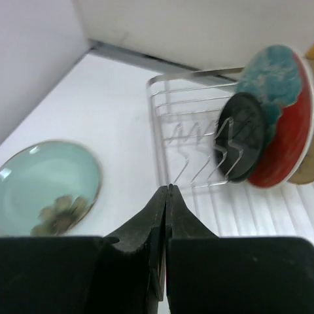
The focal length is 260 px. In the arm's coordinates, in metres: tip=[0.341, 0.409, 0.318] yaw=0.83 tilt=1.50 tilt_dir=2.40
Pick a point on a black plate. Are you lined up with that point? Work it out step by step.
Black plate: at (242, 134)
Going straight down, the gripper lands at: (180, 284)
Gap right in the image ≈ 0.101 m
Gap up in the image ≈ 0.192 m
Image right, in the arm's axes = (cos(yaw), sin(yaw)) = (cos(0.83), sin(0.83)) = (0.675, 0.738)
Image up, in the arm's axes = (-sin(yaw), cos(yaw)) = (-0.738, 0.675)
Move = gap right · image right + gap up · image up = 0.101 · (0.675, 0.738) + 0.192 · (-0.738, 0.675) = (-0.074, 0.204) m
New position = tip + move = (0.341, 0.409) + (-0.074, 0.204) = (0.267, 0.613) m
Length of the move = √((-0.074)² + 0.204²) = 0.217 m
Lined up (within 0.02 m)? 0.217 ≥ 0.02, so no
